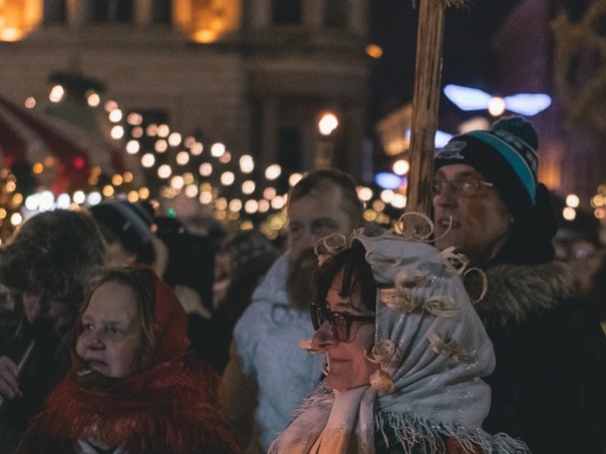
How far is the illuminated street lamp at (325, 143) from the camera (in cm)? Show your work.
Edges: (329, 111), (321, 169)
Physical size ≈ 34.9 cm
Size in pixels = √((329 − 321)² + (169 − 111)²) = 59 px
Focal length ≈ 1250 px
Depth = focal length × physical size ÷ size in pixels = 1250 × 34.9 ÷ 59 = 739.4 cm
